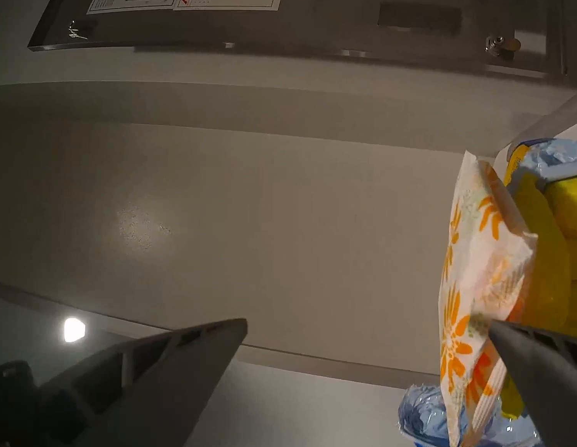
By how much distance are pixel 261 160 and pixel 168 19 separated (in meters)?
0.376

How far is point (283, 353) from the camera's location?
2.525 ft

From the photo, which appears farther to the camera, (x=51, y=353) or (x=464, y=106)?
(x=51, y=353)

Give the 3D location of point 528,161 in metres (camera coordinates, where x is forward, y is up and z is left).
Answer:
(0.196, 0.037, -0.139)

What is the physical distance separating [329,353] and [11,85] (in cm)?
77.1

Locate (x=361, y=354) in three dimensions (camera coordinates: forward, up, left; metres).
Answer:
(0.729, -0.263, -0.140)

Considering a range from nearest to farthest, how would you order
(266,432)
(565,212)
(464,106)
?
(565,212), (464,106), (266,432)

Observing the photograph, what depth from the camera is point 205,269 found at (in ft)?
2.713

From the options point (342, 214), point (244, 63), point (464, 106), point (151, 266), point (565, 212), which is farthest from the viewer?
point (151, 266)

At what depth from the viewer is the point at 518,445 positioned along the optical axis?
0.151 meters

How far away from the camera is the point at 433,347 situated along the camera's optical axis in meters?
0.689

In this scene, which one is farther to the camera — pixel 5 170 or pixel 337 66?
pixel 5 170

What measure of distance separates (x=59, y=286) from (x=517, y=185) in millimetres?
1028

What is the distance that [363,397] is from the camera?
7.088 feet

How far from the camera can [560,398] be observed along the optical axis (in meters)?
0.071

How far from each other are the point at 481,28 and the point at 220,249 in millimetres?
636

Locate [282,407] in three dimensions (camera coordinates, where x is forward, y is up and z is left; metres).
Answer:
(2.334, -1.152, 0.058)

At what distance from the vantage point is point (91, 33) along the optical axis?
1.567 feet

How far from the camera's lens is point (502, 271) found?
12.1 centimetres

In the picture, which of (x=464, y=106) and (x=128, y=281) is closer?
(x=464, y=106)

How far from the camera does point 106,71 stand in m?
0.572

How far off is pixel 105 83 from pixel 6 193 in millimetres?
645

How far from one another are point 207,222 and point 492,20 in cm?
65.1
